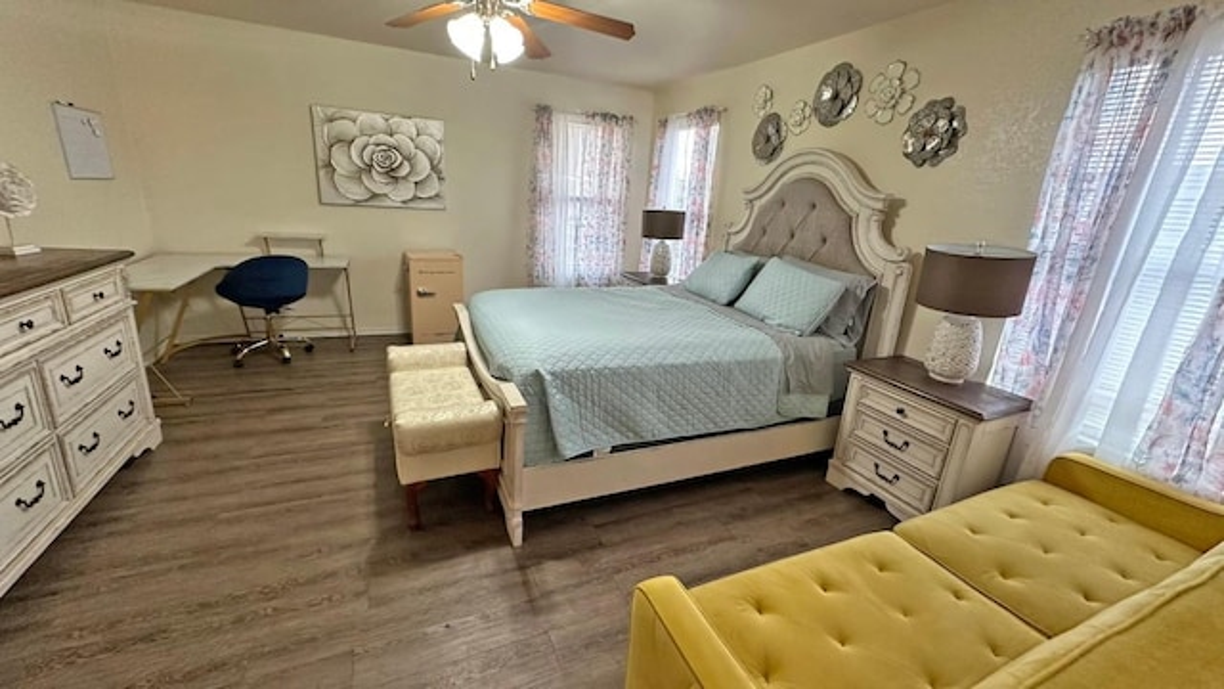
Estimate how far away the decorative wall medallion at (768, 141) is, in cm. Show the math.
Edges: (777, 112), (760, 163)
True size: about 36.8 cm
Size in pixels = sqrt((777 - 760)^2 + (163 - 112)^2) = 54 px
Focal length: about 500 px
Distance = focal length * true size / size in pixels = 500 * 36.8 / 54 = 340.7 cm
